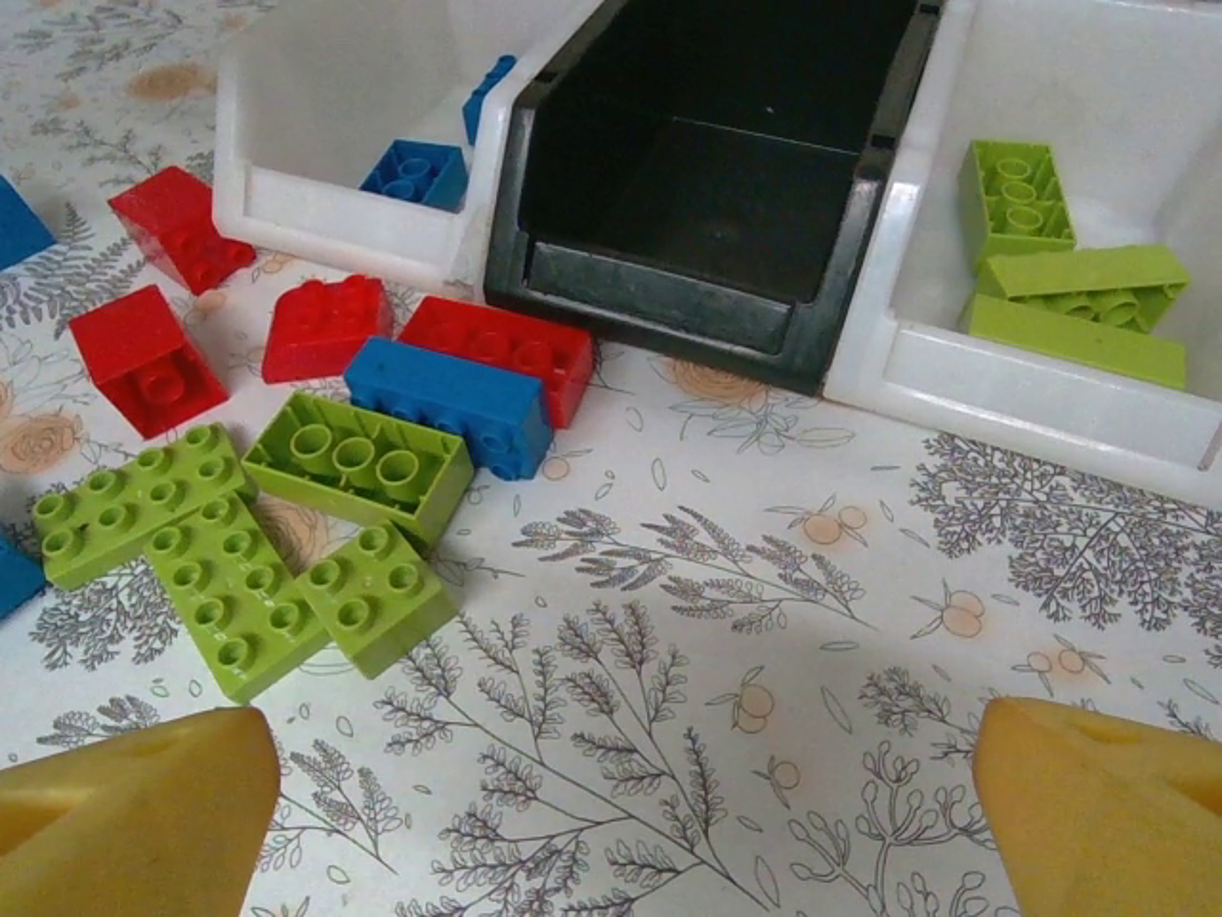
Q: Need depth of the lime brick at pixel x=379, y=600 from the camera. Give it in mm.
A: Maybe 207 mm.
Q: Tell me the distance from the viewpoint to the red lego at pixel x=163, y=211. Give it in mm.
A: Somewhere near 294 mm.
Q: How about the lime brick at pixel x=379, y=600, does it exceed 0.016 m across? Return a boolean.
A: true
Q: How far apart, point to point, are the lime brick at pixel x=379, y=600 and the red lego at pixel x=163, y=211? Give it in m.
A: Estimated: 0.200 m.
